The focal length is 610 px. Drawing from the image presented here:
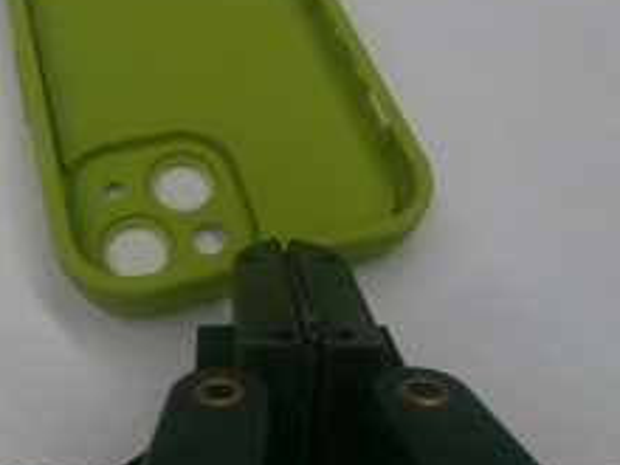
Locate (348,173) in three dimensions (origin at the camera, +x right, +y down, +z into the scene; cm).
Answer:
(0.8, -1.3, 14.1)

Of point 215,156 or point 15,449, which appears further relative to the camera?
point 215,156

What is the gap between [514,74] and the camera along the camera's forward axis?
6.64 inches

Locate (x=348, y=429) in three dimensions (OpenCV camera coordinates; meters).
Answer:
(0.004, 0.023, 0.071)

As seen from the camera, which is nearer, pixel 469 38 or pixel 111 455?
pixel 111 455

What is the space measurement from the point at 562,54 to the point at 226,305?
0.397 ft

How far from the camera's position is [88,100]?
0.449ft

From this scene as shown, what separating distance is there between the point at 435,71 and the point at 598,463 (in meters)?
0.10

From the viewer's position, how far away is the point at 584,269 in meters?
0.14

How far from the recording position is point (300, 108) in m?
0.15

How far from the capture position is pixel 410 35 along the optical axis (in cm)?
17.0

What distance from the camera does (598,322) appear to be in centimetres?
13.5

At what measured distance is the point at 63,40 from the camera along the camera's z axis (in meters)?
0.14

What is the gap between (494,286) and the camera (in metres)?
0.14

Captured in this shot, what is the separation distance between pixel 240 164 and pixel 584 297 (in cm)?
7.9

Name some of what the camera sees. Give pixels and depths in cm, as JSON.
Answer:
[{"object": "green phone case", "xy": [201, 85], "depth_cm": 14.5}]

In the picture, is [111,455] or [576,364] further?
[576,364]
